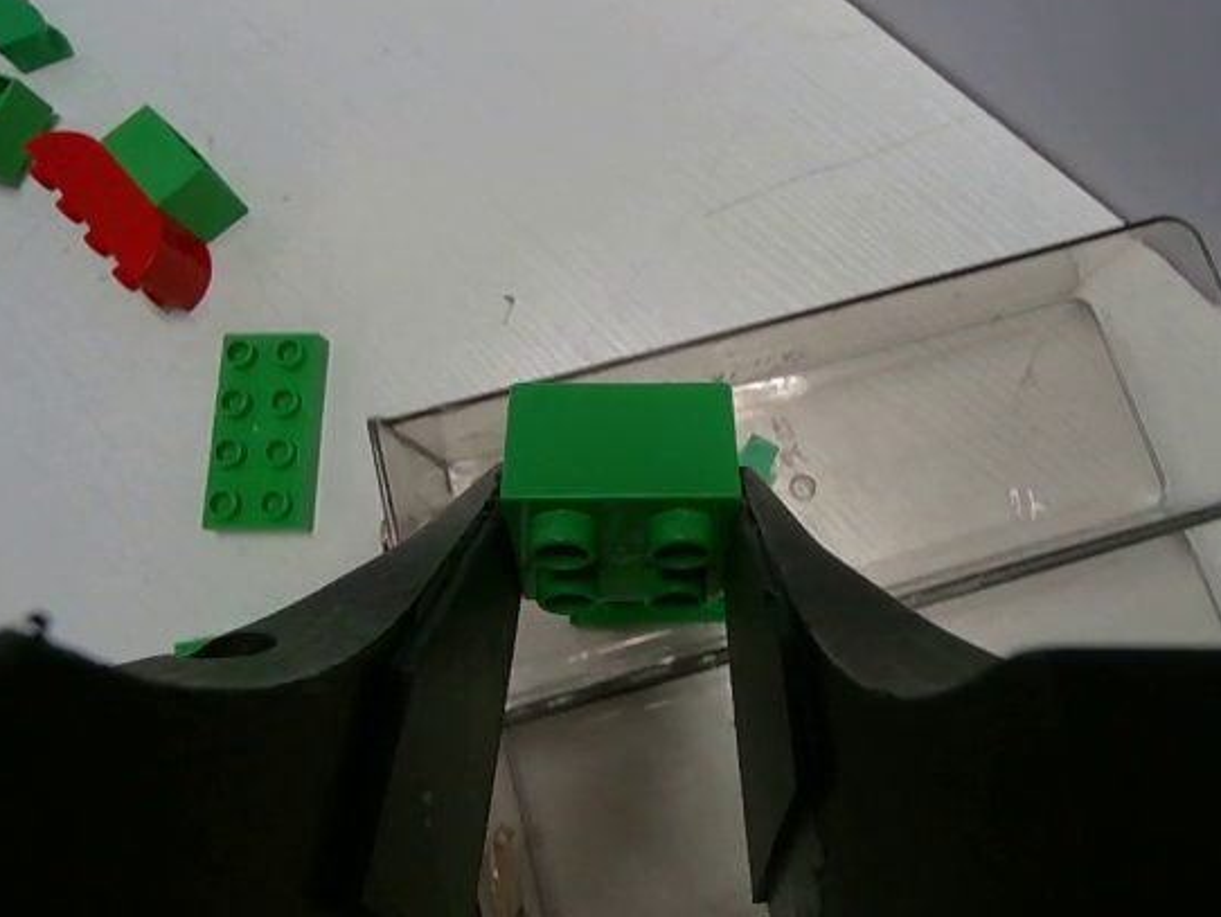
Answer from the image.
what is distance of the small green brick at (620, 472) to the camera
Answer in cm. Digits only.
12.1
what is distance of the green lego at (273, 375) to the camera
Answer in cm. Digits only.
28.1
Grasp planning: width of the green lego at (273, 375), in cm? Digits only.
3.3
